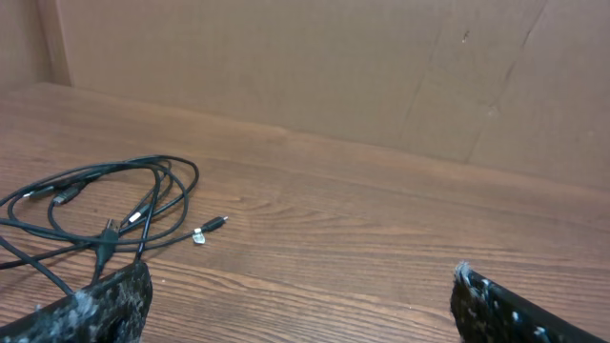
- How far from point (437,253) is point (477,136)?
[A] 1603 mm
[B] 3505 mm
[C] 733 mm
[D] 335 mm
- D
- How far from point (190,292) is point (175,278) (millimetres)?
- 21 mm
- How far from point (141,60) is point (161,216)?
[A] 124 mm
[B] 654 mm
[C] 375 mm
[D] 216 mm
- C
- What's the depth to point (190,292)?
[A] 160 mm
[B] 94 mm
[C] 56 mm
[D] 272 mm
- D
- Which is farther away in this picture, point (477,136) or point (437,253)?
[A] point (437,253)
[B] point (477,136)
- B
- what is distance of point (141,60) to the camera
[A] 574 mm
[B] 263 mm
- A
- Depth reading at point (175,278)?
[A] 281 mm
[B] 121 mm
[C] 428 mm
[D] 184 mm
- A
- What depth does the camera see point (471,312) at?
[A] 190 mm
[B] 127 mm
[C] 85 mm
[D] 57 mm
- C
